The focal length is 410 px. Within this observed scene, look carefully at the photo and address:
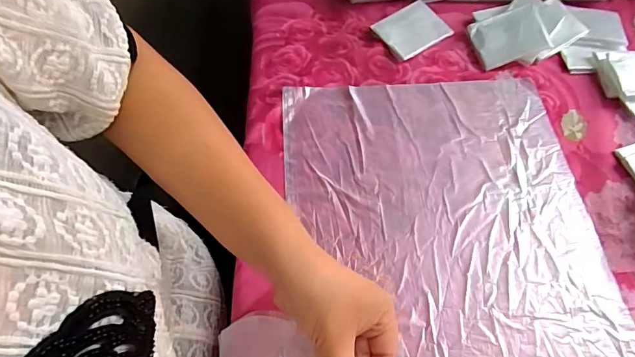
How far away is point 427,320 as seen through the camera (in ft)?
1.112

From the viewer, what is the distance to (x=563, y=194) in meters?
0.390

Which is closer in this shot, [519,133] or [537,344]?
[537,344]

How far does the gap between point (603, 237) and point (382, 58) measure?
1.002 ft

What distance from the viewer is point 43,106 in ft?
0.833

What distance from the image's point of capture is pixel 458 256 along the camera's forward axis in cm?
36.4

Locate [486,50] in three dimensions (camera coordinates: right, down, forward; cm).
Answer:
(20.1, -15.2, 47.6)

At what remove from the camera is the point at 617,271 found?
1.137 ft

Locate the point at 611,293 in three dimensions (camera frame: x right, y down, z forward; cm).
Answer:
(26.3, 10.3, 33.7)

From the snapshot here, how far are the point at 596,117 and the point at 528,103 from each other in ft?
0.254

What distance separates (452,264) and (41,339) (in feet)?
0.975

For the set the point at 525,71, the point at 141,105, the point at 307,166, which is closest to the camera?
the point at 141,105

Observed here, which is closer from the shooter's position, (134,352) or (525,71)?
(134,352)

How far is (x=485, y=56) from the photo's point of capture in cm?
47.8

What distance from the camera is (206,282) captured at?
0.403 meters

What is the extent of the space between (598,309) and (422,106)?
265mm

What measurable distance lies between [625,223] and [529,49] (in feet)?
0.727

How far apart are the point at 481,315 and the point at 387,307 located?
0.107 meters

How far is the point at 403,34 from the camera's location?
0.496 meters

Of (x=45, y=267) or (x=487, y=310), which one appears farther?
(x=487, y=310)

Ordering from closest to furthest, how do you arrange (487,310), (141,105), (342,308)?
(342,308), (141,105), (487,310)

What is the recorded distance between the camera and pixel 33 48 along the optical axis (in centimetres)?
23.3

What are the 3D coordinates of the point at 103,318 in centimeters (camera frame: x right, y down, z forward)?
(-10.7, 7.1, 21.7)
